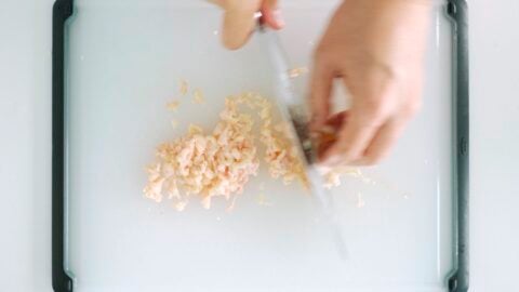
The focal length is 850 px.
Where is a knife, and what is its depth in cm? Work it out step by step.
Location: (301, 130)
Edges: (260, 22), (344, 257)
Span in pixels = sqrt((344 - 260)^2 + (257 - 22)^2) = 250 px
True span ≈ 21.0 cm
Distance = focal length * true span / span in pixels = 850 * 21.0 / 250 = 71.4 cm
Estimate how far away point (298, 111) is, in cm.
69.5
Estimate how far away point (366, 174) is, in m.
0.750
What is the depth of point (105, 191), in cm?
75.1
